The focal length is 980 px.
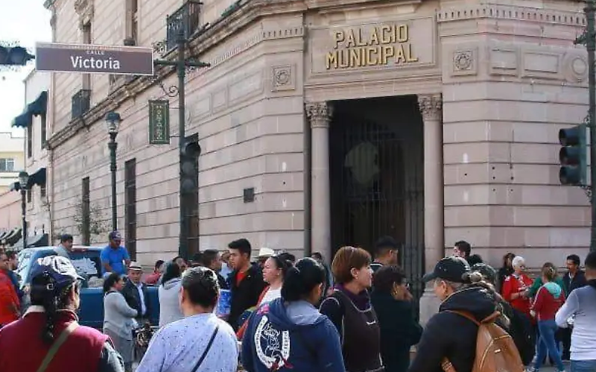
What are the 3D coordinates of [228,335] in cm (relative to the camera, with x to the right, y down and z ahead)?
(-35, 75, 490)

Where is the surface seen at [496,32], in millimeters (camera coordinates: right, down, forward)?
(3591, -2767, 17889)

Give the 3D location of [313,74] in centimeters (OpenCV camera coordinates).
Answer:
(29, -217, 1915)

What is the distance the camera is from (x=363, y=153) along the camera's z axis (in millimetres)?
19650

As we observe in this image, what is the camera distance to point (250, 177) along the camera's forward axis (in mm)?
20148

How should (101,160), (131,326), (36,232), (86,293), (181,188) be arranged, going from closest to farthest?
1. (131,326)
2. (86,293)
3. (181,188)
4. (101,160)
5. (36,232)

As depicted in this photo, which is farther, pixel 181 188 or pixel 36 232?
pixel 36 232

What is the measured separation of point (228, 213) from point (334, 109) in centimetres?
363

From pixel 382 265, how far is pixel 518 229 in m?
10.9

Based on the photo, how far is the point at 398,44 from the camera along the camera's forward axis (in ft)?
60.4

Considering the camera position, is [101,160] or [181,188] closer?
[181,188]

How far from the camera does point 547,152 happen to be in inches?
710

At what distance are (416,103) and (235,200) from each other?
14.8 ft

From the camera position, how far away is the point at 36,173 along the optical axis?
43137 mm

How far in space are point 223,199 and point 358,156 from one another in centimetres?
352

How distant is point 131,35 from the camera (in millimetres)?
29799

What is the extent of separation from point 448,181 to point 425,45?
2546mm

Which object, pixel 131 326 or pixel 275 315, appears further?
pixel 131 326

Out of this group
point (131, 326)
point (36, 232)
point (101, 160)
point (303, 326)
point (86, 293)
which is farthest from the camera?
point (36, 232)

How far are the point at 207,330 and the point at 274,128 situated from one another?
14.6m

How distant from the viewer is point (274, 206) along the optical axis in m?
19.3

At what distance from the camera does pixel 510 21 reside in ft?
59.0

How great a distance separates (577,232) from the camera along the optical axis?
18.1m
